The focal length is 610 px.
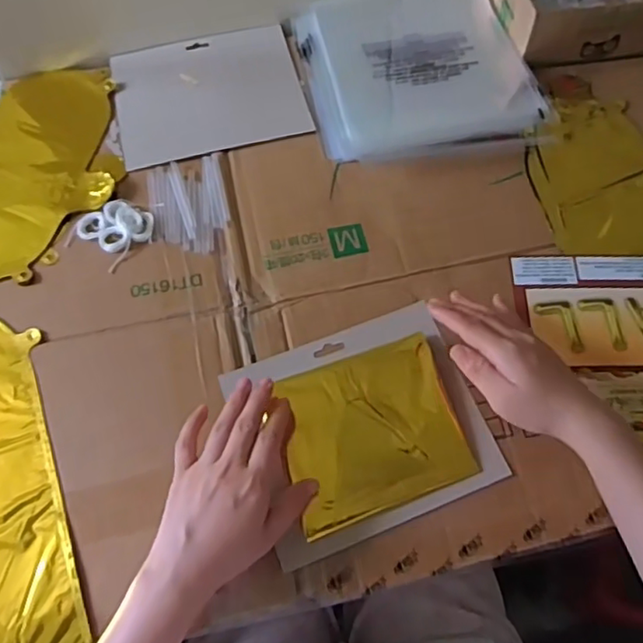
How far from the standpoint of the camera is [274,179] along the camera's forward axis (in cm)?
61.1

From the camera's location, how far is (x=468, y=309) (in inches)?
19.16

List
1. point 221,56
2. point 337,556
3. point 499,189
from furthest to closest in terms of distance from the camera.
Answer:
point 221,56
point 499,189
point 337,556

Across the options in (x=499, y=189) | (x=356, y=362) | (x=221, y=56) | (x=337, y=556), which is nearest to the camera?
(x=337, y=556)

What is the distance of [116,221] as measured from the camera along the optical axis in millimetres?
582

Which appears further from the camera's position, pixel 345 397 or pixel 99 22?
pixel 99 22

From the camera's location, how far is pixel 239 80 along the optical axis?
660mm

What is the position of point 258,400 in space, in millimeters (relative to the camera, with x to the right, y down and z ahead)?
(-48, 61, 473)

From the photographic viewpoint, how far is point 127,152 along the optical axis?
2.048 feet

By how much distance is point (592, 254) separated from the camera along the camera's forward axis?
1.890 ft

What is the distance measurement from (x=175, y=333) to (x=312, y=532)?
207mm

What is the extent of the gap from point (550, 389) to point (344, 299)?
0.656ft

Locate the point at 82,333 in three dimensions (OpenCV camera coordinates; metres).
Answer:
(-0.210, 0.010, 0.545)

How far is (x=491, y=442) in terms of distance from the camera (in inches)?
19.85

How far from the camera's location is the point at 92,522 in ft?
1.598

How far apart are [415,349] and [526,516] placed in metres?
0.160

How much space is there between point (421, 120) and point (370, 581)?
44.1 centimetres

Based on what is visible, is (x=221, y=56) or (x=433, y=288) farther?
(x=221, y=56)

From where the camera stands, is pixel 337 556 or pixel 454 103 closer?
pixel 337 556

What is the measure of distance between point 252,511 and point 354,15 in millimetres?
555

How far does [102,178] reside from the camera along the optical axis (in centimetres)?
60.8

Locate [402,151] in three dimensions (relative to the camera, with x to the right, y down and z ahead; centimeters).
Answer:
(8.2, -17.3, 61.2)

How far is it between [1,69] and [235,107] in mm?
265
